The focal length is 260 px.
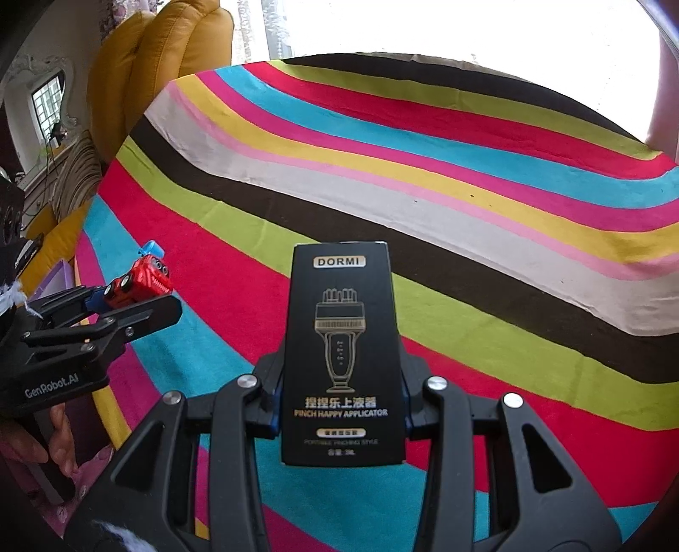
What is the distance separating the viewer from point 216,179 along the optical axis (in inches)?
13.24

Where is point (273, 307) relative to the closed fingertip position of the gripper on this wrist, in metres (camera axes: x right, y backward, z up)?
(-0.052, -0.060, 0.008)

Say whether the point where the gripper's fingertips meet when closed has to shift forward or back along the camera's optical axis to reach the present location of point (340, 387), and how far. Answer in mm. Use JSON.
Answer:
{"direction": "back", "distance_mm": 50}

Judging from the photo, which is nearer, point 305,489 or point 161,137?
point 305,489

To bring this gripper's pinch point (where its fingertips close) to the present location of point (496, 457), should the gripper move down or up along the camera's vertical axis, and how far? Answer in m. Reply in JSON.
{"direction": "down", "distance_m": 0.021}

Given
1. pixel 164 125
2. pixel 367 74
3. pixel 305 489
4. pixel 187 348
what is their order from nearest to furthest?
pixel 305 489
pixel 187 348
pixel 164 125
pixel 367 74

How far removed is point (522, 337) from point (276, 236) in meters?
0.225

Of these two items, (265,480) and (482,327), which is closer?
(265,480)

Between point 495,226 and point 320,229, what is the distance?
0.565ft

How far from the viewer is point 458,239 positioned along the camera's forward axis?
8.60 inches

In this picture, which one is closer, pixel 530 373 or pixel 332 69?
pixel 530 373

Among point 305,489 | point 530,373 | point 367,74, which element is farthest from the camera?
point 367,74

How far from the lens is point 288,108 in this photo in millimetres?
430

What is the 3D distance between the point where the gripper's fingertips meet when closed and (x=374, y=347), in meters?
0.045

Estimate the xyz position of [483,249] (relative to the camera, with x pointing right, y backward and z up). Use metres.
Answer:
(0.125, -0.208, 0.017)

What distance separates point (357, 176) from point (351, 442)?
0.940 feet

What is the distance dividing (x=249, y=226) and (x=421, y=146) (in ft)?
0.894

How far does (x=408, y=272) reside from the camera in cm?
19.9

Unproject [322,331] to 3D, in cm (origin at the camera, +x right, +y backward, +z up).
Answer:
(-0.7, -9.1, -2.2)

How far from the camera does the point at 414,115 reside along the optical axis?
38.4 cm

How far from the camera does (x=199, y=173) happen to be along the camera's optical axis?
1.163 ft

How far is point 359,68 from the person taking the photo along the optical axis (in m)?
0.406

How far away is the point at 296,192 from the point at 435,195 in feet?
0.508

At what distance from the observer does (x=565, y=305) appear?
159 mm

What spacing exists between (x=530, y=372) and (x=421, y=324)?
0.287ft

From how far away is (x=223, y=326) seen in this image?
18.0 centimetres

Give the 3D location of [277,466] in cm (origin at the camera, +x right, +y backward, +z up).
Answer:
(-3.6, -11.2, -10.9)
